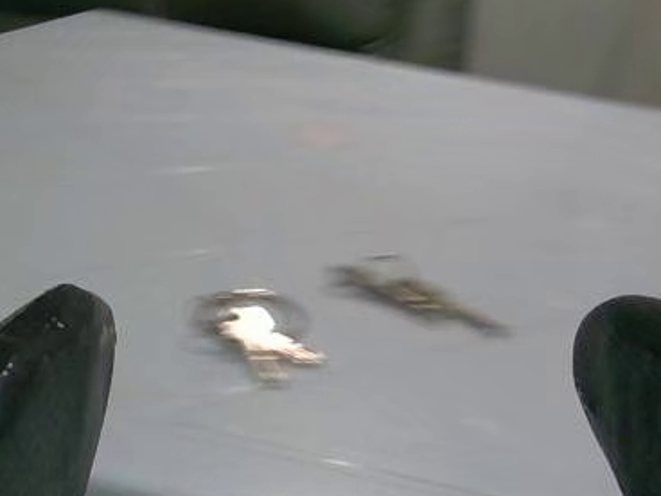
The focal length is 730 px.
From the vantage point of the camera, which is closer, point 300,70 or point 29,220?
point 29,220

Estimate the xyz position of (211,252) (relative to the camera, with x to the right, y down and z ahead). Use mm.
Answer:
(-59, 3, 350)

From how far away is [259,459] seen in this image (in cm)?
23.2

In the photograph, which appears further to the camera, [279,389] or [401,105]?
[401,105]

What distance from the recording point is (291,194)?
438 mm

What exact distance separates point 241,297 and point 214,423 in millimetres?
81

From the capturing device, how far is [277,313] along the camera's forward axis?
0.307 metres

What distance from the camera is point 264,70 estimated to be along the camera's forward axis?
800mm

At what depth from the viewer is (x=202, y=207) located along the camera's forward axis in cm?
39.8

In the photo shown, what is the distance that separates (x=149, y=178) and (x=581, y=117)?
1.762 feet

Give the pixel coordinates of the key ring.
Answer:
(250,322)

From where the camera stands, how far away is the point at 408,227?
415 mm

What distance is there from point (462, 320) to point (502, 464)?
8.9 cm

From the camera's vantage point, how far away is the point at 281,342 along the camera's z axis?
0.288m

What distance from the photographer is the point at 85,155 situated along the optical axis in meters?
0.449

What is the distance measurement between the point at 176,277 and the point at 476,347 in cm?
13.4

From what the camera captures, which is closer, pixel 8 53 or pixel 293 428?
pixel 293 428

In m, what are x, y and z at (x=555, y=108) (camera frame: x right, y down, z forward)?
(0.242, -0.149, 0.808)
